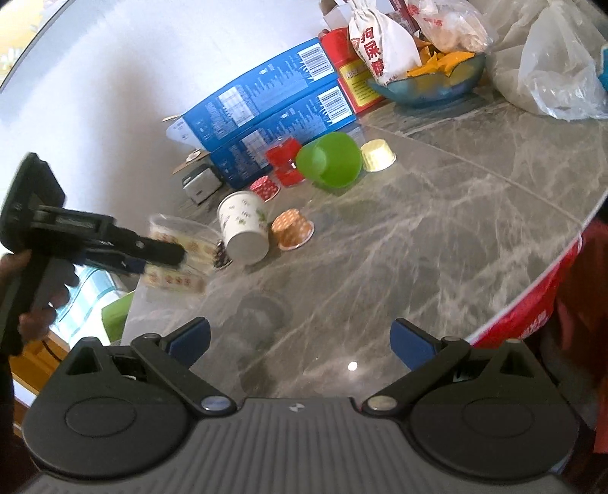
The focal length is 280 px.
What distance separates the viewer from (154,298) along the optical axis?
45.5 centimetres

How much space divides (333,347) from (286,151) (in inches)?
12.62

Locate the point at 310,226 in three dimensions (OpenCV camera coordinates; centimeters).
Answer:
(1.0, -3.5, 33.5)

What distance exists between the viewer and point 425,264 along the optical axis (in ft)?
0.723

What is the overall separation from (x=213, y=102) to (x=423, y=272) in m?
0.484

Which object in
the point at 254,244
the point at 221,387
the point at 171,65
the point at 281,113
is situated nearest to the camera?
the point at 221,387

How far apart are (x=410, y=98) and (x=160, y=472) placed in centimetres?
52.0

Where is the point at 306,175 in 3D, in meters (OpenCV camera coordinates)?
(0.006, -0.115, 0.397)

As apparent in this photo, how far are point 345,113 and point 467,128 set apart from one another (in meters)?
0.287

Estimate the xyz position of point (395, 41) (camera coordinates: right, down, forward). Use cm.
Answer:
(15.9, -36.5, 36.2)

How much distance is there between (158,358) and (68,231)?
0.493 ft

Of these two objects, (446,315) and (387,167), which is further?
(387,167)

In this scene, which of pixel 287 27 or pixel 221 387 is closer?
pixel 221 387

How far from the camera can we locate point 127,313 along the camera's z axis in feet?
1.820

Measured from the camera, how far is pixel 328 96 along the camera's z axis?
20.22 inches

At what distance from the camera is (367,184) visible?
350 mm

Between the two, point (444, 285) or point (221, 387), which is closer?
point (444, 285)

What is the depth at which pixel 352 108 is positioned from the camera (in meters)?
0.540

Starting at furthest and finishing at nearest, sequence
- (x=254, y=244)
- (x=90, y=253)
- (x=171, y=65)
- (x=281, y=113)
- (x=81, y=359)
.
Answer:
(x=171, y=65) > (x=281, y=113) > (x=254, y=244) > (x=90, y=253) > (x=81, y=359)

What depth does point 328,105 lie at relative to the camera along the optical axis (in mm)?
525

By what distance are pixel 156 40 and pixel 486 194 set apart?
862 millimetres

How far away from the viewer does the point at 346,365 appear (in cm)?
19.6

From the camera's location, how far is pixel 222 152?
0.535 metres
